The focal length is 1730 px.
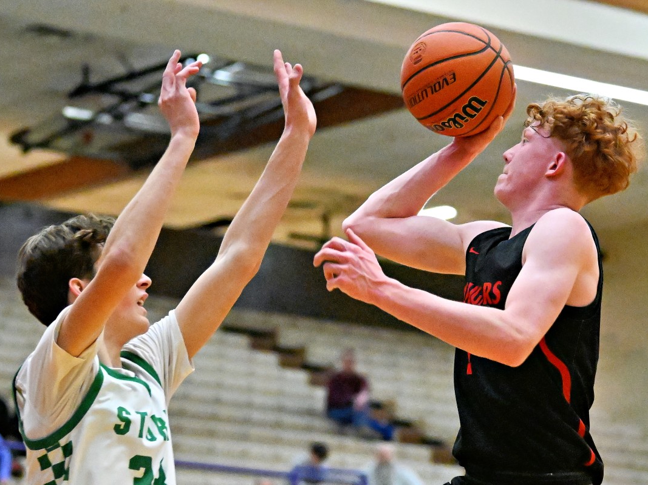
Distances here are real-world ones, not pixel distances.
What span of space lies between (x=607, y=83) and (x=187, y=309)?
884 cm

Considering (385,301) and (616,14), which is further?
(616,14)

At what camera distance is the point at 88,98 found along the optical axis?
18820mm

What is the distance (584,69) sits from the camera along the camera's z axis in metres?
12.7

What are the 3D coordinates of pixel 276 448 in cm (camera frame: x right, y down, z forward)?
(-62, 270, 2252)

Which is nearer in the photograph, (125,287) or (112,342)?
(125,287)

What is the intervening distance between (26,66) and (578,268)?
14383 millimetres

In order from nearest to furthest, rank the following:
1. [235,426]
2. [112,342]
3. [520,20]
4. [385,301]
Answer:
1. [385,301]
2. [112,342]
3. [520,20]
4. [235,426]

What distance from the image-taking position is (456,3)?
11.7 metres

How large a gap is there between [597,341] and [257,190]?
1.17m

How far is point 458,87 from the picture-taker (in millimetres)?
4944

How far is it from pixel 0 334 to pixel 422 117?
1951cm

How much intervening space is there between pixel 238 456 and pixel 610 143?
18000mm

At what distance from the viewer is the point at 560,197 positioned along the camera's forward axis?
13.9ft

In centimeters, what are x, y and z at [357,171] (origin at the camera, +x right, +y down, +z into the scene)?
(45, -96, 2322)

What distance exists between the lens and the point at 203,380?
81.2ft

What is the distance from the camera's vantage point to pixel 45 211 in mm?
21782

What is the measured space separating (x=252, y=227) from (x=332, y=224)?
23.9 meters

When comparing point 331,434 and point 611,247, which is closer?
point 331,434

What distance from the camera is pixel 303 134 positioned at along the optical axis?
4.82m

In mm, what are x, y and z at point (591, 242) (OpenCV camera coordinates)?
(608, -1, 3916)

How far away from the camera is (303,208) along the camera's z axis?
27217 millimetres

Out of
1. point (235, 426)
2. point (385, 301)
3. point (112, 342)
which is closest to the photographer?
point (385, 301)
